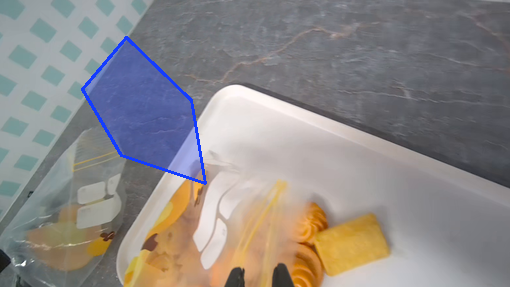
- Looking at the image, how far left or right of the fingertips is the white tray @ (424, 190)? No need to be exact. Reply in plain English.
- My estimate is 15 centimetres right.
